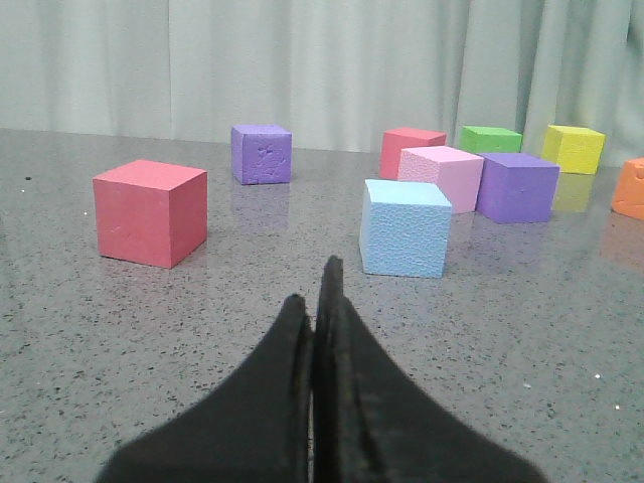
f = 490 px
Input: To grasp the red cube, what opening width is needed?
A. 3.2 in B. 1.8 in
Output: A
Input: The red cube — depth?
A. 13.8 in B. 3.3 in C. 6.7 in
Output: A
